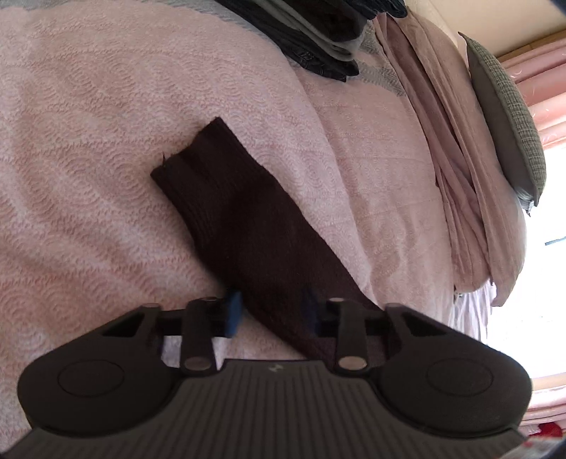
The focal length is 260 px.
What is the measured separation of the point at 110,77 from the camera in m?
0.13

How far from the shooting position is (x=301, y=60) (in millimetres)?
263

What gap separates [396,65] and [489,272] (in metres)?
0.47

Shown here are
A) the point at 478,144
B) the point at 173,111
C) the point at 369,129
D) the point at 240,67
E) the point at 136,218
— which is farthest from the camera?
the point at 478,144

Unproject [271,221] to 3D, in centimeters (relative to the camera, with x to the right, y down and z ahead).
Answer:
(-0.4, -0.7, 17.5)

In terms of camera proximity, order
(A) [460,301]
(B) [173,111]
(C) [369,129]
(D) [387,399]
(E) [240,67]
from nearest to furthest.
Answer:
(D) [387,399], (B) [173,111], (E) [240,67], (C) [369,129], (A) [460,301]

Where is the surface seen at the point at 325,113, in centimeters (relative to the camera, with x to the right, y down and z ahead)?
(5.8, -14.1, 29.2)

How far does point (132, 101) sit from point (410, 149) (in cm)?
43.0

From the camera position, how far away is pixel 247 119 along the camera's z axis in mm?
201

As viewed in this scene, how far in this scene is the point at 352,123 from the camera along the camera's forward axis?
31.9 cm

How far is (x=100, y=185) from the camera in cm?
11.8

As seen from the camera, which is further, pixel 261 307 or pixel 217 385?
pixel 261 307

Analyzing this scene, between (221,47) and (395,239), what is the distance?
29.8cm

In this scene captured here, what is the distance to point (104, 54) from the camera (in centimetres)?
12.3

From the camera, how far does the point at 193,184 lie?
0.15 metres

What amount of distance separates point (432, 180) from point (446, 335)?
471mm

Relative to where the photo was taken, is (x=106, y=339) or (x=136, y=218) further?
(x=136, y=218)

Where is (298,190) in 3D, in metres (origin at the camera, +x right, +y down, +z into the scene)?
(0.018, -0.035, 0.224)

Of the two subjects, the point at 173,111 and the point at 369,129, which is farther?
the point at 369,129

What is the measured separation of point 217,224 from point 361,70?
0.39 m

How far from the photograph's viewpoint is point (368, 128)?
33.9 centimetres

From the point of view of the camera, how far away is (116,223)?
4.76 inches

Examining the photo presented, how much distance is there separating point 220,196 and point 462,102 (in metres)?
0.56
